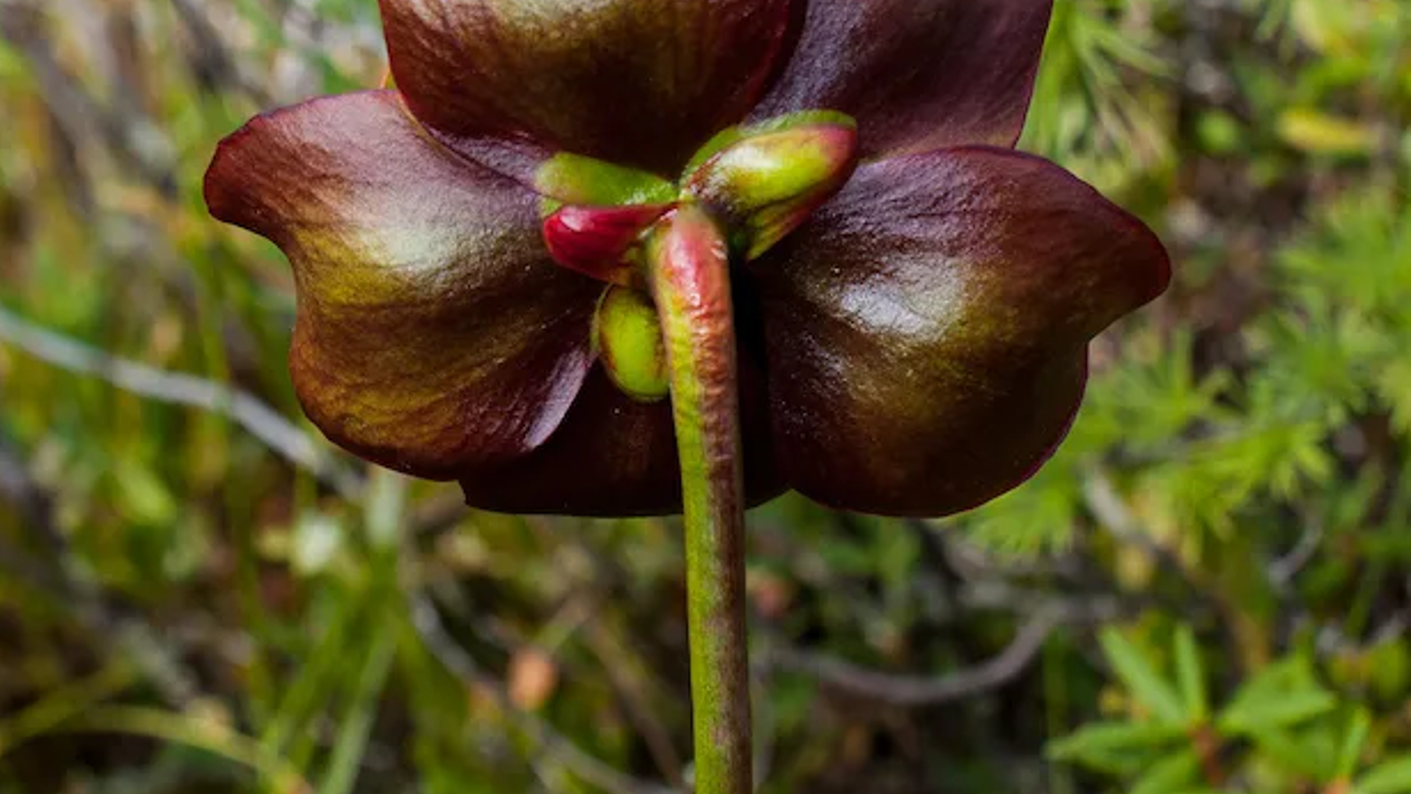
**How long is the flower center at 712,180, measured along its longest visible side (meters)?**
0.020 m

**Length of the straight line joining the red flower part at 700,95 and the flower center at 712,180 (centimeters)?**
0.6 cm

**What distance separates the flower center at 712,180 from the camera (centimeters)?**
19.3 cm

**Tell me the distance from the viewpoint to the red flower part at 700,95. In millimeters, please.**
191 mm

